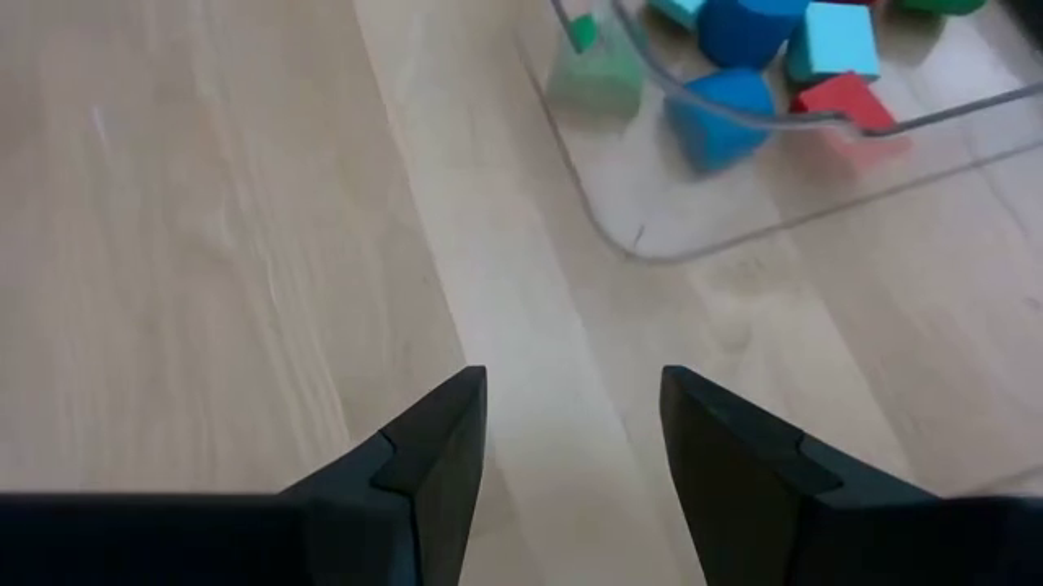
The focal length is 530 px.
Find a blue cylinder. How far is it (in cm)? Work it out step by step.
Position in the image: (747, 26)
Edge pixels: (698, 34), (791, 34)
Apparent size = 791 − 698 = 93 px
Physical size ≈ 3.8 cm
Distance from the camera = focal length × physical size ÷ apparent size = 530 × 3.8 ÷ 93 = 21.7 cm
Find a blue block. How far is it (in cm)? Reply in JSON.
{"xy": [831, 49], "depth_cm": 21.8}
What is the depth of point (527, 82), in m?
0.237
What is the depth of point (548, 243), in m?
0.213
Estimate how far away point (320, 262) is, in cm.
20.8
